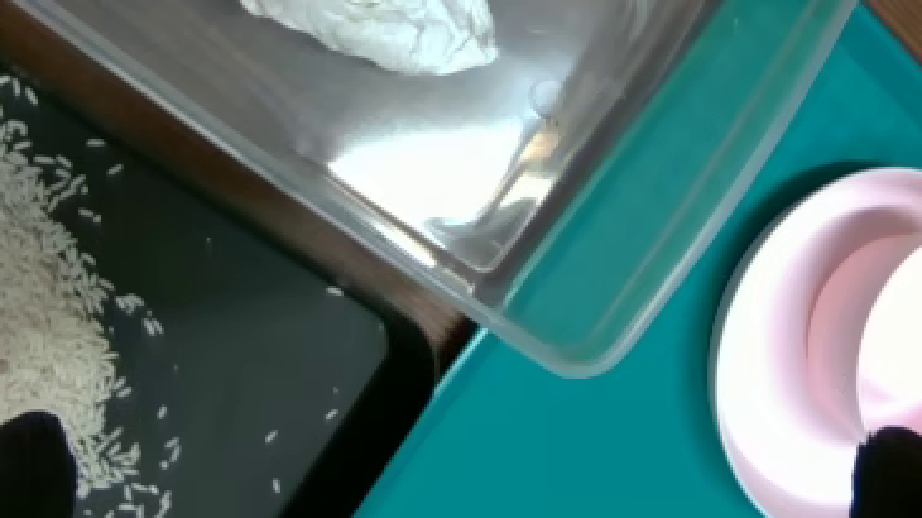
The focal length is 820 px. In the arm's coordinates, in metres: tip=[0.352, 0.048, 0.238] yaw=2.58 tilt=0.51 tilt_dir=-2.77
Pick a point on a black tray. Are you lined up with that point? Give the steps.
Black tray: pixel (276, 355)
Spot straight below the gripper: (273, 220)
Offset right in the image: about 0.001 m
Offset up in the image: about -0.054 m
Image right, in the arm's axes = (cos(yaw), sin(yaw)) = (cos(2.58), sin(2.58)) = (-0.846, 0.533)
Image up, in the arm's axes = (-sin(yaw), cos(yaw)) = (-0.533, -0.846)
Move = offset right * image right + offset up * image up = 0.001 * (-0.846, 0.533) + (-0.054) * (-0.533, -0.846) = (0.028, 0.046) m
Goal = tip + move = (0.352, 0.048) + (0.028, 0.046) = (0.380, 0.094) m
Length of the move = sqrt(0.028^2 + 0.046^2) = 0.054 m
Lined up (within 0.02 m)? 0.054 >= 0.02, so no
